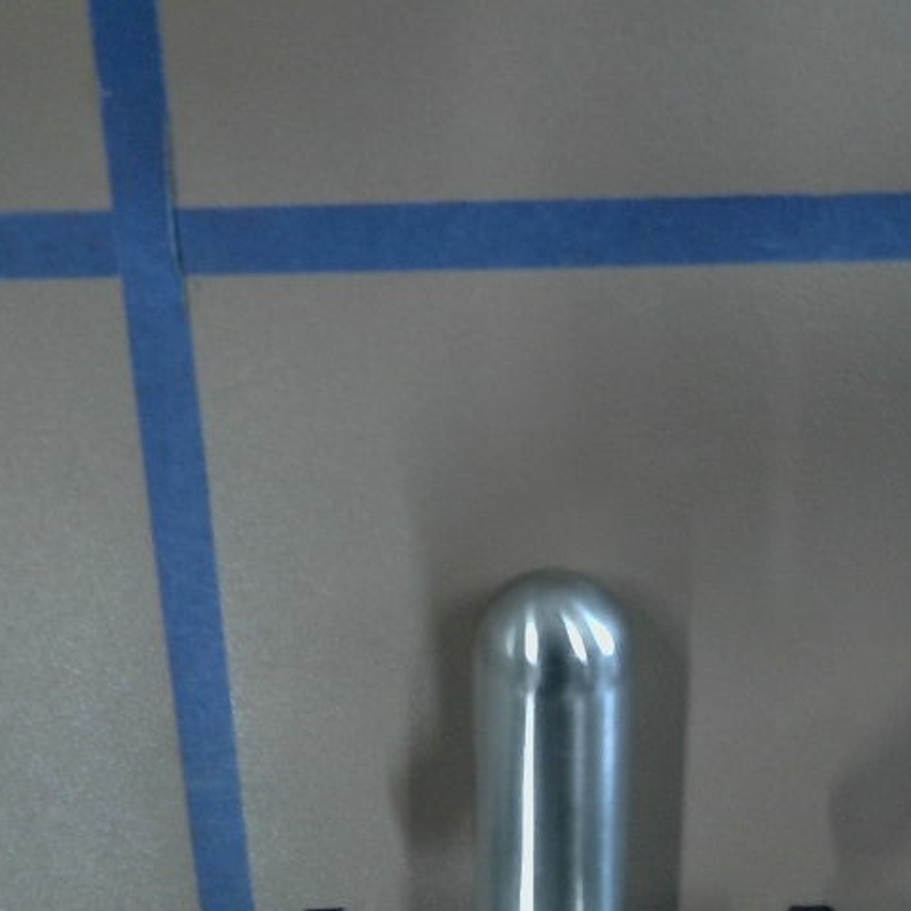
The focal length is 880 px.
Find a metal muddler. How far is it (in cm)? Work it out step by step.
Location: (551, 687)
Opposite edges: (477, 740), (625, 740)
Size in the image = 625 - 477 = 148 px
Actual size ≈ 2.4 cm
Depth = focal length × actual size / size in the image = 880 × 2.4 / 148 = 14.3 cm
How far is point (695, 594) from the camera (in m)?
0.145
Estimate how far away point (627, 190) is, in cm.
12.9
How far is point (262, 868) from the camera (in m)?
0.160
